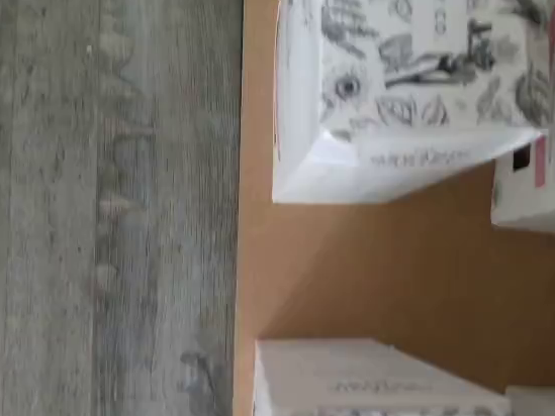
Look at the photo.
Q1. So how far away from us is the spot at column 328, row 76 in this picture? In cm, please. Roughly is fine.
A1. 17

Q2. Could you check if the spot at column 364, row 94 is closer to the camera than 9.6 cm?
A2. No

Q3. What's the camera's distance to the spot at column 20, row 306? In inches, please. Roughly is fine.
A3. 15

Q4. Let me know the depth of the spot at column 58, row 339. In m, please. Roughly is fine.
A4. 0.39

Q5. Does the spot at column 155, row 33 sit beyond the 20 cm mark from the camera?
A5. Yes

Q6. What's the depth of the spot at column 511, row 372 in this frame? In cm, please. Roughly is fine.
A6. 35

